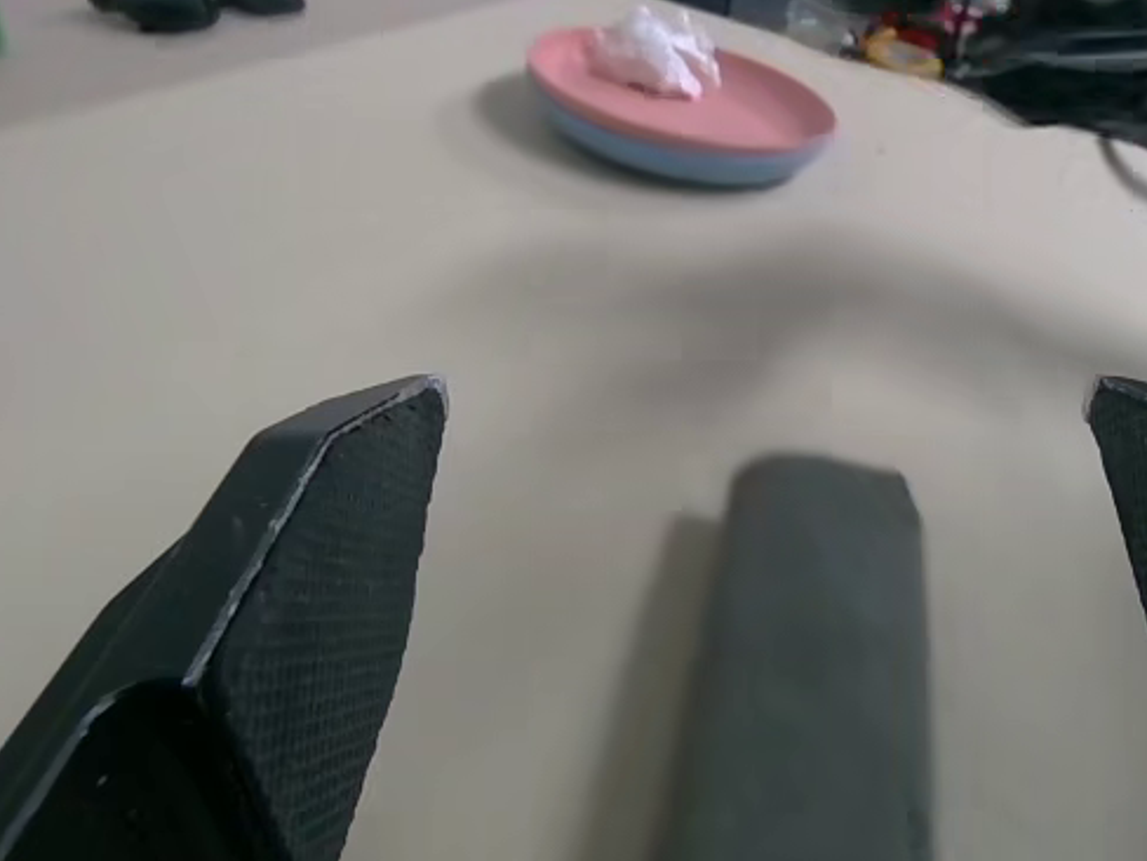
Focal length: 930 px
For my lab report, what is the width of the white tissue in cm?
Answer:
5.1 cm
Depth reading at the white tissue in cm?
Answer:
58.2 cm
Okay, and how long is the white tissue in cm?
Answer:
8.4 cm
